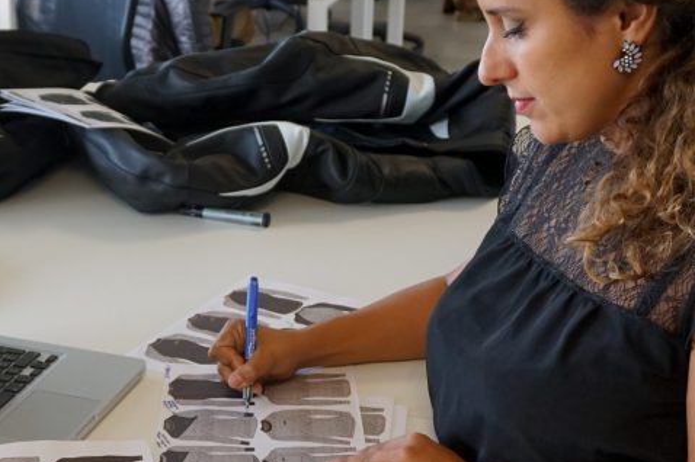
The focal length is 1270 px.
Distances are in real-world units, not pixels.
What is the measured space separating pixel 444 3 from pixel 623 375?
6.26 meters

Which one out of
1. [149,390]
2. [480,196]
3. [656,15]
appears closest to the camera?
[656,15]

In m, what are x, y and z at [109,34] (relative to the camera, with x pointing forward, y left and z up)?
(3.57, 0.67, 0.55)

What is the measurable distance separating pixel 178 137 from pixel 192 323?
0.62 m

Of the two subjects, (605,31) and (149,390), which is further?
(149,390)

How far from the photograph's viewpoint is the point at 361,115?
2141mm

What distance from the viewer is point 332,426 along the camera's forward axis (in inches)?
54.6

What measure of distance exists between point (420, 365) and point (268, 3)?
300 centimetres

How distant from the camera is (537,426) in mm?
1236

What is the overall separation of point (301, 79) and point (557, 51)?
944 millimetres

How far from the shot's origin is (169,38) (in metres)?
4.06

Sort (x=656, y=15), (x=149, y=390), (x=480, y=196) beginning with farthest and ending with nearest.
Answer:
(x=480, y=196) → (x=149, y=390) → (x=656, y=15)

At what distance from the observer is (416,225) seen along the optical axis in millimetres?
1988

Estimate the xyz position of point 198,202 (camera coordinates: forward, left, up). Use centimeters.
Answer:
(196, 23, 4)

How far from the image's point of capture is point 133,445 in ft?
4.34

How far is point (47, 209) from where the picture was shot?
2.01 metres

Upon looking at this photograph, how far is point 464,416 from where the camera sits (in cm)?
130

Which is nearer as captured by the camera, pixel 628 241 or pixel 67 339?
pixel 628 241

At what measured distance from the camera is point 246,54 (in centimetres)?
223

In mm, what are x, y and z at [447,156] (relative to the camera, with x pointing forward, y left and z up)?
(2131, -165, 124)

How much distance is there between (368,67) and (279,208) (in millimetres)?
293

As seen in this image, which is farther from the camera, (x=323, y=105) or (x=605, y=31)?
(x=323, y=105)

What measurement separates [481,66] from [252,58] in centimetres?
100
